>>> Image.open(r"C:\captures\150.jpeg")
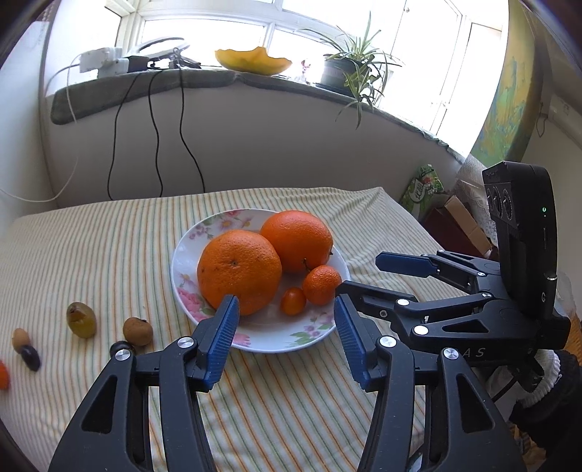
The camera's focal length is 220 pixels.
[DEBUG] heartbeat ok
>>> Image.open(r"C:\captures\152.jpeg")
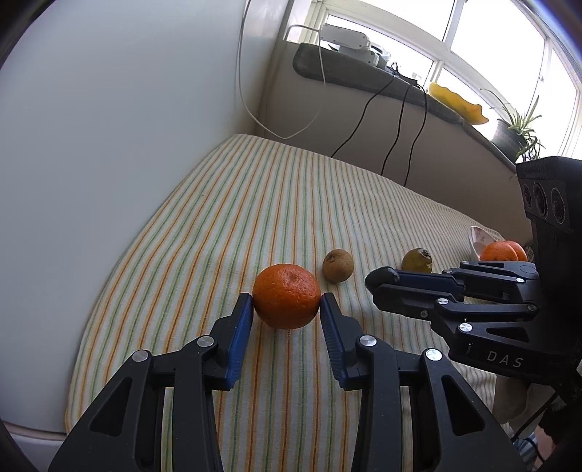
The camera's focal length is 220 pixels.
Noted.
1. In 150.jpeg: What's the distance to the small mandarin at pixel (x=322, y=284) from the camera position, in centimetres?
19.1 cm
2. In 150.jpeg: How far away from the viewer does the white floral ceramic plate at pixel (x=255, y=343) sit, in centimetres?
15.7 cm
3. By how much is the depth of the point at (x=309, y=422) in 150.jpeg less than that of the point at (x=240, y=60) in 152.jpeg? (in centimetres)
9.8 cm
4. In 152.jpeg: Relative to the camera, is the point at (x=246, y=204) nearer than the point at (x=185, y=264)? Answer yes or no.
No
